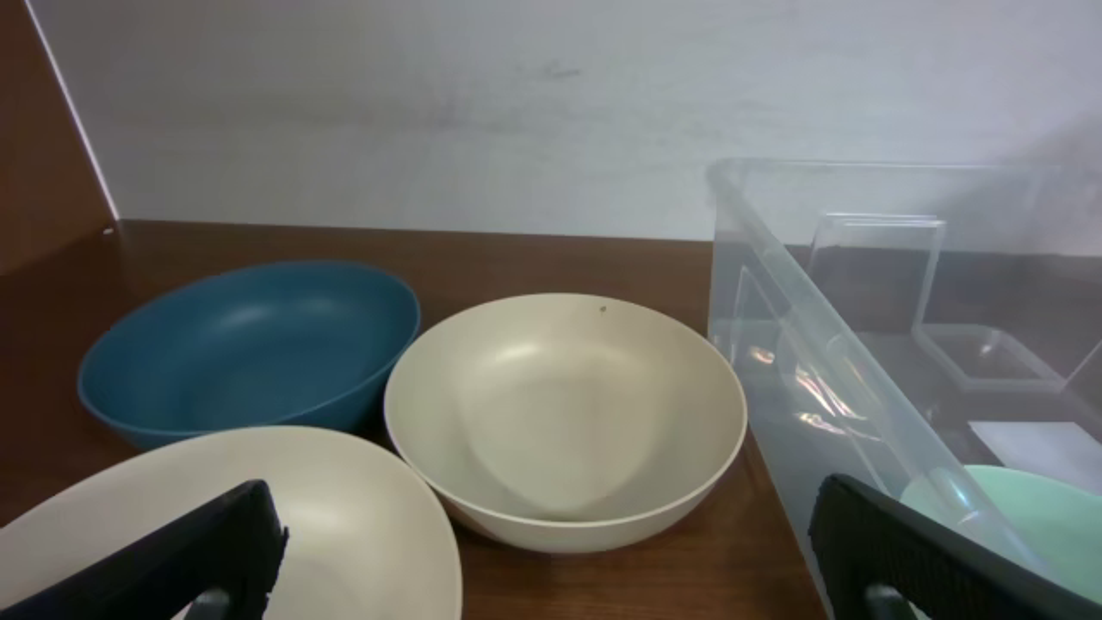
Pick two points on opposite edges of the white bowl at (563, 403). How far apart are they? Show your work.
Real size ≈ 18.4 cm
Edge pixels: (388, 423), (746, 423)
Size in the image = 746 - 388 = 358 px
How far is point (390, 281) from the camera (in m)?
0.42
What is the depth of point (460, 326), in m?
0.37
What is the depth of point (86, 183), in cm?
61.2
